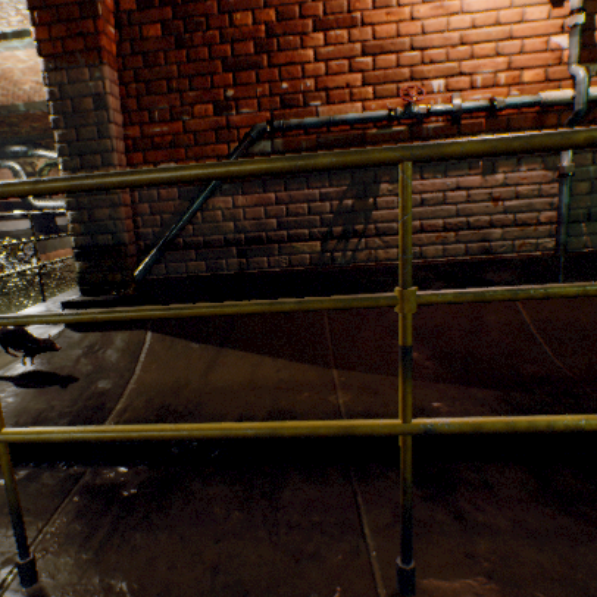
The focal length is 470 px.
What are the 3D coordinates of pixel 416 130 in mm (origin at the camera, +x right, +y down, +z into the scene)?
(780, -1143, 3377)

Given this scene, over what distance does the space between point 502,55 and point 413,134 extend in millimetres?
704

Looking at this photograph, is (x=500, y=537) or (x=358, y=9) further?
(x=358, y=9)

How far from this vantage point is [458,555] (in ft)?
5.44

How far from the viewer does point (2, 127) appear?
1630cm

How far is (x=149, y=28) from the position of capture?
3172 millimetres

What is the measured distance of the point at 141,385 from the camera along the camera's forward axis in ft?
9.09

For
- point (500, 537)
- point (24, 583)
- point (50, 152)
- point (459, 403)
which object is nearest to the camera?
point (24, 583)

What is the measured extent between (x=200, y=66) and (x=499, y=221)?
2339mm

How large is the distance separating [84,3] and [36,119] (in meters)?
16.1

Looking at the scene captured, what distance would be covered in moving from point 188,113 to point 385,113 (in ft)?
4.43

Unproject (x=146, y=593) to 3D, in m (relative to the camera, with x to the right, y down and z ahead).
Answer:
(-0.50, 0.96, 1.46)

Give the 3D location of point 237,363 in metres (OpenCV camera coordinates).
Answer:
(-0.40, 0.42, 2.96)

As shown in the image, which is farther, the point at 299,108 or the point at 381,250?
the point at 381,250

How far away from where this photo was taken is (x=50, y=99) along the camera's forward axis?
3.05 meters

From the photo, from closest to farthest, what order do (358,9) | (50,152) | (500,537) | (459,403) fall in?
(500,537), (459,403), (358,9), (50,152)

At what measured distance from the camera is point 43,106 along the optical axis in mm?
12546

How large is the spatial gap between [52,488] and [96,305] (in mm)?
1541

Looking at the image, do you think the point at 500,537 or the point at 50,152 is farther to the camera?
the point at 50,152

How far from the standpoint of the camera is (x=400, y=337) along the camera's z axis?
4.39 feet

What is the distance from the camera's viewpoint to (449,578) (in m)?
1.56

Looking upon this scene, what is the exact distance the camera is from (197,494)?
197cm

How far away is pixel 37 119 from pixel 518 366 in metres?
18.3
